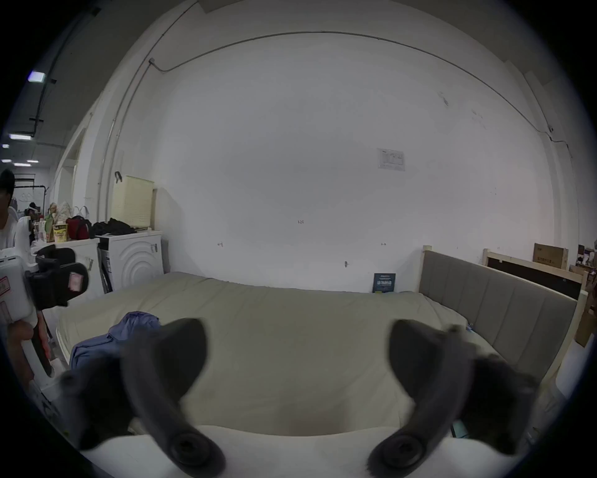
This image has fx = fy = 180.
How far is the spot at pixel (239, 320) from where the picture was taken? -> Around 72.6cm.
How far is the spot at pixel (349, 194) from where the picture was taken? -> Around 119.9cm.
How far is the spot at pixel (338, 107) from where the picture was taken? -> Around 114.7cm.
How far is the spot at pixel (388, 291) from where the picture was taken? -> Around 120.9cm.
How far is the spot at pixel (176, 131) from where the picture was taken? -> Around 131.2cm.
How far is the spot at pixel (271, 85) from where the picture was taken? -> Around 118.1cm.
